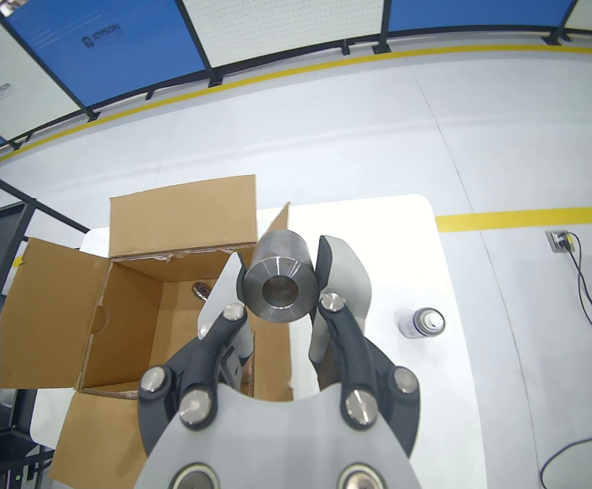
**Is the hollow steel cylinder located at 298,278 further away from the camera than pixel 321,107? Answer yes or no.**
no

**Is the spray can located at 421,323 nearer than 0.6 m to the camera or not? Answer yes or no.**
yes

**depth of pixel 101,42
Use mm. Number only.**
1730

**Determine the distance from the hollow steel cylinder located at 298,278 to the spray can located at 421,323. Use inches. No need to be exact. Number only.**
13

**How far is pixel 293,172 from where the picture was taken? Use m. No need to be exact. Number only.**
1.45

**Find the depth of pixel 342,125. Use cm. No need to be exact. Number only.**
154

